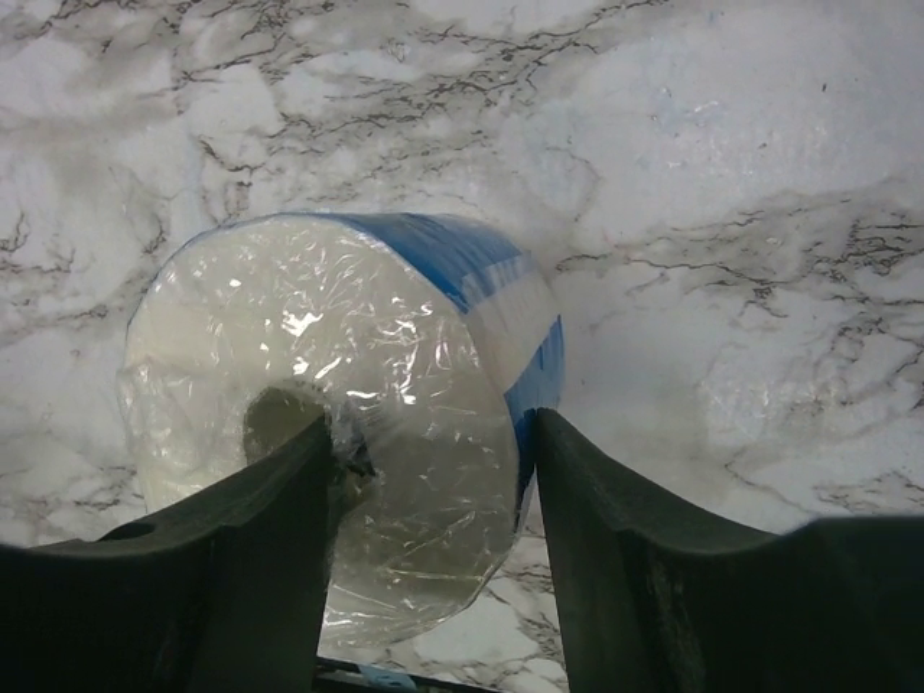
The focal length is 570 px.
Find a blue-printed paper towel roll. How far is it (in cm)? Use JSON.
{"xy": [409, 328], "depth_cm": 11.8}
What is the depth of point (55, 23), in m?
0.244
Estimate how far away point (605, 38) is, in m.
0.194
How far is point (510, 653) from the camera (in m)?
0.255
